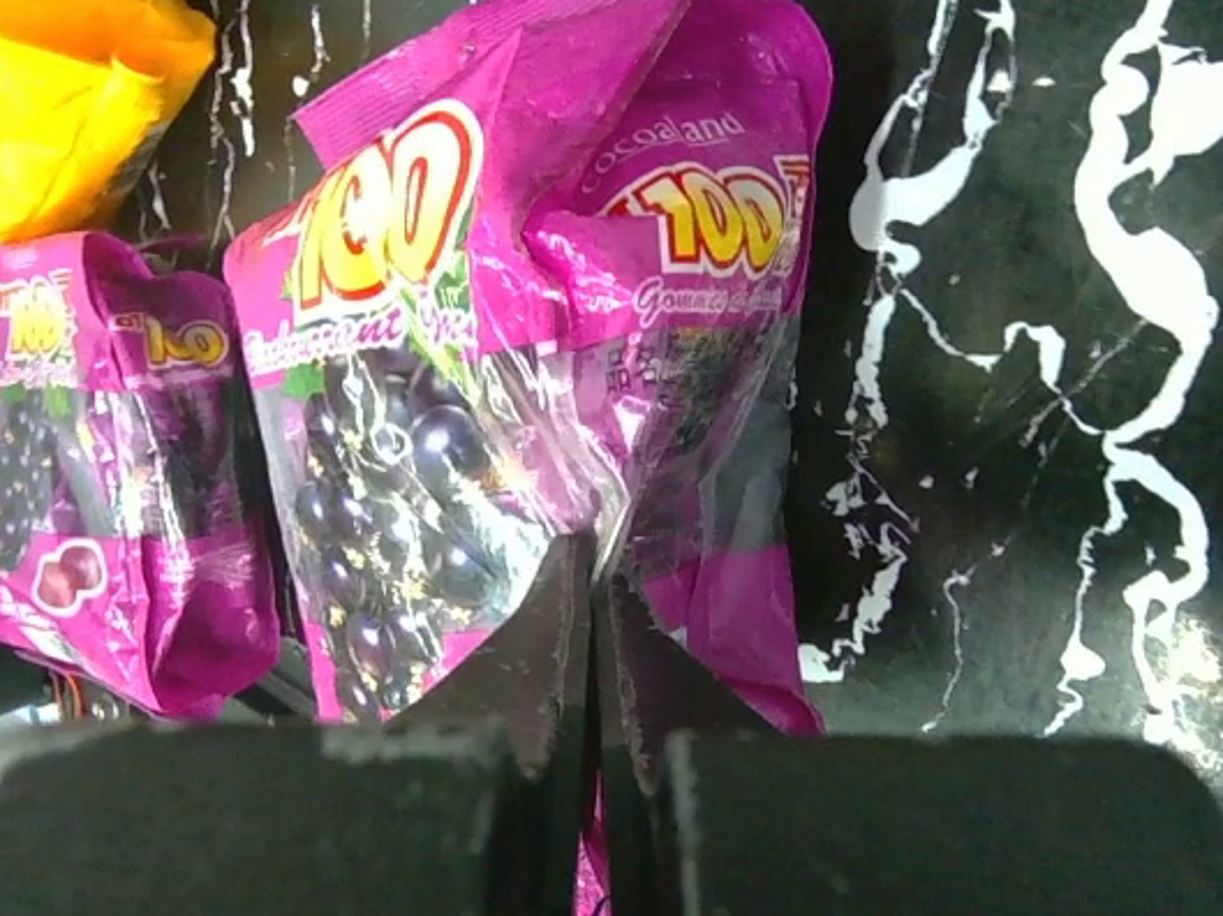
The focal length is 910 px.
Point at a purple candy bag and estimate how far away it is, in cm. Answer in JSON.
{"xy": [109, 547], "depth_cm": 30.2}
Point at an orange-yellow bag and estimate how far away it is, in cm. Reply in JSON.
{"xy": [52, 52], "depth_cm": 24.5}
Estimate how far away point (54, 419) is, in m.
0.31
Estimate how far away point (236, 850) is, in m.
0.03
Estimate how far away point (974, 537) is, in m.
0.18
